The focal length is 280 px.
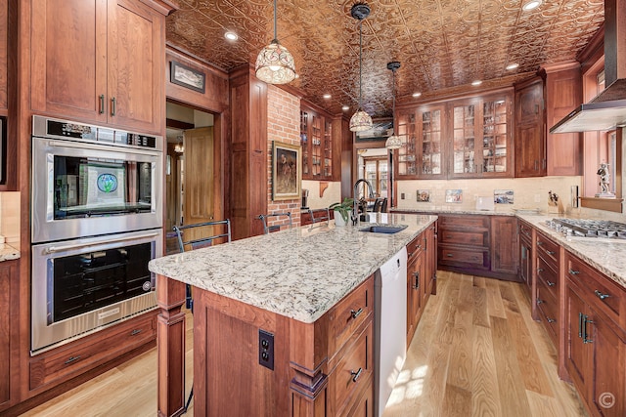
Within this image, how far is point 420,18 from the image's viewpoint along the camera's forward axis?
250 centimetres

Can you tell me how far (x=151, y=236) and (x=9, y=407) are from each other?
115 cm

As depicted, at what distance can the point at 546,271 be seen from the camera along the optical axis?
220cm

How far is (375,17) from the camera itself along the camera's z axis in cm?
248

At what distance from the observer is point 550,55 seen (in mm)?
3191

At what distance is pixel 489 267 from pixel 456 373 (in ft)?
8.46

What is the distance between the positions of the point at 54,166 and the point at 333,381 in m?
1.95

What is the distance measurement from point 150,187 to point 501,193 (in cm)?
475

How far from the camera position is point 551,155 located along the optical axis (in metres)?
3.50

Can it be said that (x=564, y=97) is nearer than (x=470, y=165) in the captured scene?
Yes

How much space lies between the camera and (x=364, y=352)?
3.96 ft

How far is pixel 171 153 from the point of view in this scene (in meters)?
7.37

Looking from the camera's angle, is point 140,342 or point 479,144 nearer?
point 140,342

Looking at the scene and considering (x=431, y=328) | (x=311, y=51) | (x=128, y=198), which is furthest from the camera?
(x=311, y=51)

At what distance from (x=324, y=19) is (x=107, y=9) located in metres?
1.66

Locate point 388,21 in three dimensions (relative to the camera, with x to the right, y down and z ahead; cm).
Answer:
(69, -171, 255)

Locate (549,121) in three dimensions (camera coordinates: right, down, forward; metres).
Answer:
(2.96, -1.09, 3.48)

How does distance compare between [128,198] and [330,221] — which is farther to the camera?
[330,221]

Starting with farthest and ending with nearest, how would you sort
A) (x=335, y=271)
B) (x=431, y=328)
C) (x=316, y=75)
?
(x=316, y=75), (x=431, y=328), (x=335, y=271)

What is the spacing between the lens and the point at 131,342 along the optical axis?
2033 mm

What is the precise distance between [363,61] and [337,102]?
164 centimetres

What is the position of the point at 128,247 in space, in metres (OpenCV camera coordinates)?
(-1.33, 0.28, 2.01)

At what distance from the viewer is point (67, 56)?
1715 millimetres
